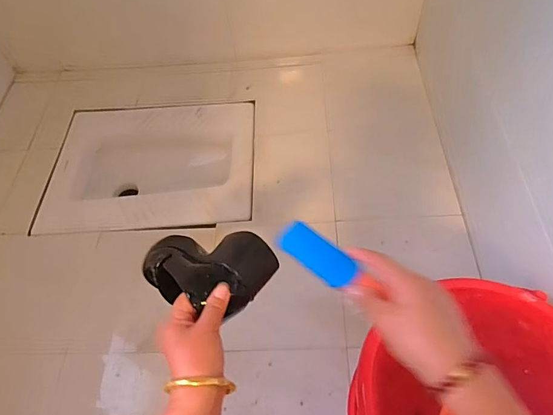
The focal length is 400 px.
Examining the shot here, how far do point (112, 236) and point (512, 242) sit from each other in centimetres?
89.2

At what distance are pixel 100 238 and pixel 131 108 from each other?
486mm

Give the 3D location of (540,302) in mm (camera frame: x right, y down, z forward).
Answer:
(358, 128, 536)

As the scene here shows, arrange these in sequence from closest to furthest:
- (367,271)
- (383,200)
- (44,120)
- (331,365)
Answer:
(367,271) → (331,365) → (383,200) → (44,120)

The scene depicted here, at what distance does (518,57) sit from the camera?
2.318 ft

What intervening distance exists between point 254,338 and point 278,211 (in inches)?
12.96

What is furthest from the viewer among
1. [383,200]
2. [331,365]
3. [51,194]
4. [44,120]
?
[44,120]

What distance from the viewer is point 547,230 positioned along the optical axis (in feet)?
2.061

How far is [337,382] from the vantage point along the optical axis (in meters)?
0.784

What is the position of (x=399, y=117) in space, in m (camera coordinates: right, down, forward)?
(0.362, -0.265, 1.161)

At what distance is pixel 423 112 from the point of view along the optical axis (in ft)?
3.793

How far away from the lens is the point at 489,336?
555mm

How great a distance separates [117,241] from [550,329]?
0.894 meters

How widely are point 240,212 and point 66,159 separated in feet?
1.884

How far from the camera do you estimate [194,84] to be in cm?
133.7

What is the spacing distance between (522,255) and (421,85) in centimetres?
69.6

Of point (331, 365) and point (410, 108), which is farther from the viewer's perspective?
point (410, 108)

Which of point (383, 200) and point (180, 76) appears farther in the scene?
point (180, 76)

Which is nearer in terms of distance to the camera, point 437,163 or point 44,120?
point 437,163

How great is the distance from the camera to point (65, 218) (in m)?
1.076

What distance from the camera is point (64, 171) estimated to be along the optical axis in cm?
116.5

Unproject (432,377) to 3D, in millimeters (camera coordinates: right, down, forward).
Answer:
(117, 128, 299)

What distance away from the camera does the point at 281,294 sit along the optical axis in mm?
873
